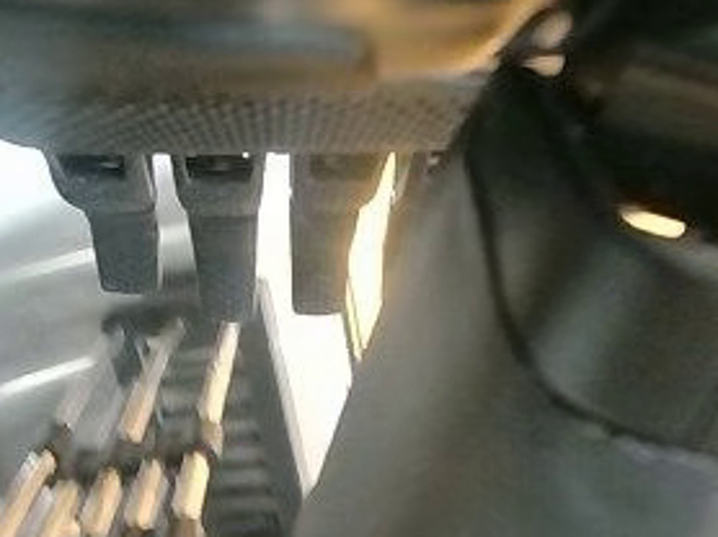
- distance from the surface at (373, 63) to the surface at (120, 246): 11 centimetres
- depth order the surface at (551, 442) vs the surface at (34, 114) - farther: the surface at (34, 114)
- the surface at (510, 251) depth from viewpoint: 5 centimetres
